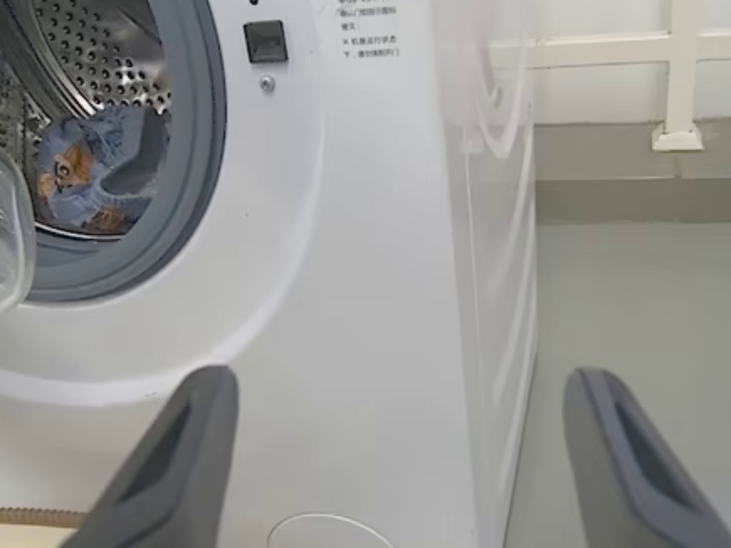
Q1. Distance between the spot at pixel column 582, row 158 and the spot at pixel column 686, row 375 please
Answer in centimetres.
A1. About 42.5 cm.

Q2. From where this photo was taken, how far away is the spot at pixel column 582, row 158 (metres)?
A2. About 1.162 m.

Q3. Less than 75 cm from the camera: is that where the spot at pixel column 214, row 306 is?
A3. Yes.

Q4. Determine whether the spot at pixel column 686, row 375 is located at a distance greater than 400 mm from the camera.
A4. Yes.

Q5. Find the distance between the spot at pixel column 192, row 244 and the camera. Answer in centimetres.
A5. About 50.1 cm.

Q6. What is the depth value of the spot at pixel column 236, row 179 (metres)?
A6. About 0.468 m.

